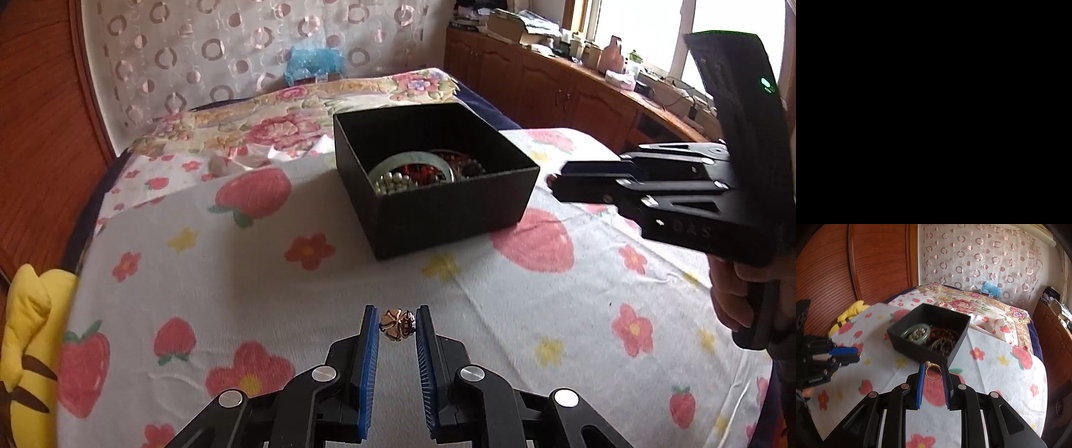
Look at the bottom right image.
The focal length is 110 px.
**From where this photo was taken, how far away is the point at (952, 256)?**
145.3 cm

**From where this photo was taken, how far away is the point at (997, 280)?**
139.4 cm

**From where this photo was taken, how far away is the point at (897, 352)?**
22.0 cm

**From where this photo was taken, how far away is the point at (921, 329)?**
24.1 cm

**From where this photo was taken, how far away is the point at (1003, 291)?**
144.6 cm

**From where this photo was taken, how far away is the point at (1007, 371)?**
18.0 cm

